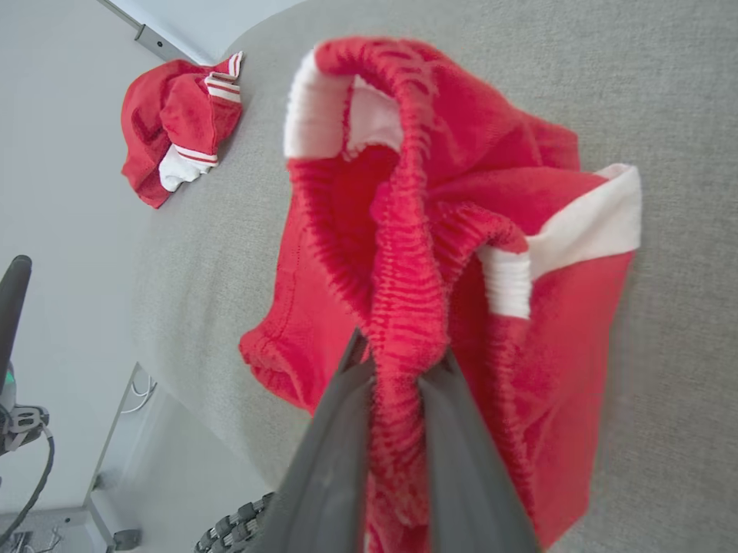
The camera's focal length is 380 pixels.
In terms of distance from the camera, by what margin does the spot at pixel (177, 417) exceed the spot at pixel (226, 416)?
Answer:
0.706 m.
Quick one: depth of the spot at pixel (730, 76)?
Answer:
0.133 m.
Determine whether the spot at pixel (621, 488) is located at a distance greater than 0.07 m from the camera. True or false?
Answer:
True.
